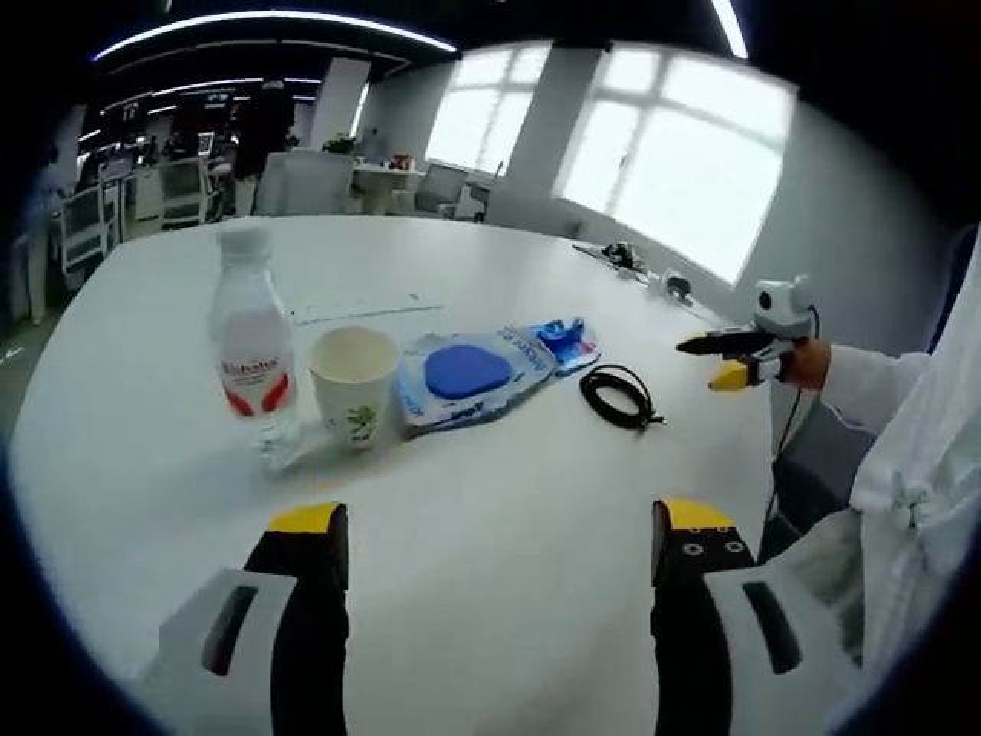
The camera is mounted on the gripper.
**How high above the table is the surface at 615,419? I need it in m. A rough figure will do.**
Around 0.00 meters

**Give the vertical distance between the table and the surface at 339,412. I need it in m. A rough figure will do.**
Around 0.05 meters

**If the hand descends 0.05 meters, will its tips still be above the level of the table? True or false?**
True

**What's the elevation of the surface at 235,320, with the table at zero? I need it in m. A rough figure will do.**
Around 0.13 meters

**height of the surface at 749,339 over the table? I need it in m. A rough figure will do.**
Around 0.16 meters

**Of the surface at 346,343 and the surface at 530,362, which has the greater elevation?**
The surface at 346,343

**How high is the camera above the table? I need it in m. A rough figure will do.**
Around 0.22 meters

